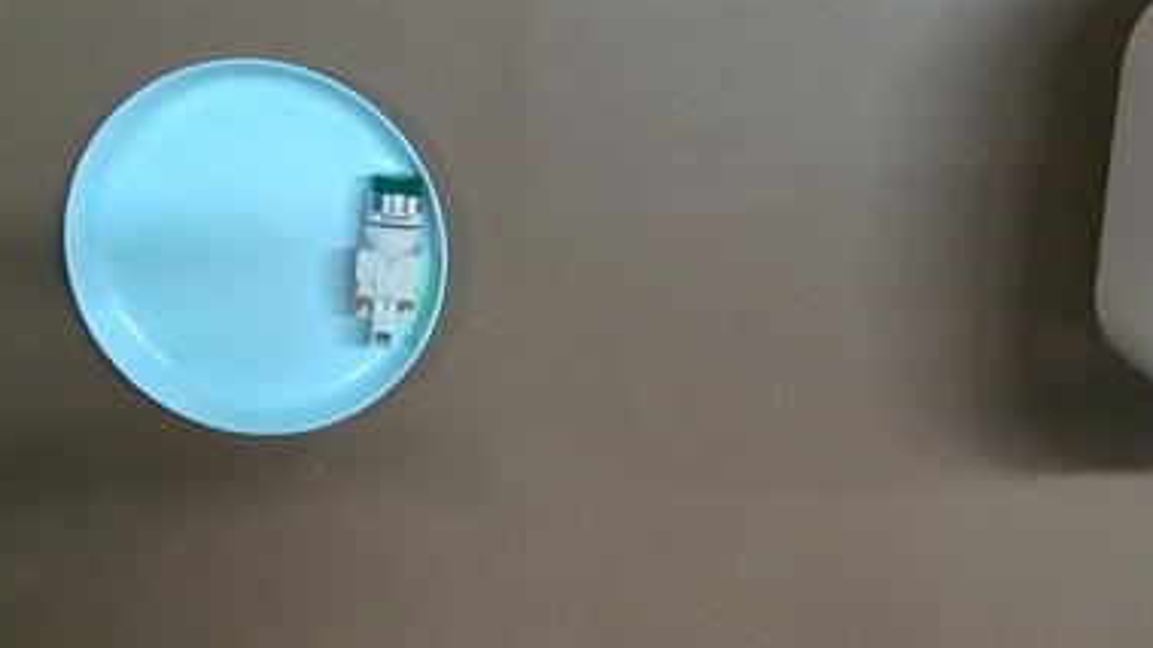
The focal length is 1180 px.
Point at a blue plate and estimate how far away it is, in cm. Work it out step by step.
Position in the image: (220, 184)
Opposite edges: (65, 246), (445, 246)
Size in pixels = 445 - 65 = 380 px
Physical size ≈ 18.6 cm
Distance from the camera = focal length * physical size / size in pixels = 1180 * 18.6 / 380 = 57.8 cm
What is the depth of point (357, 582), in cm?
64.3
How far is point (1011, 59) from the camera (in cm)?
56.3
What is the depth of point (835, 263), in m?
0.59
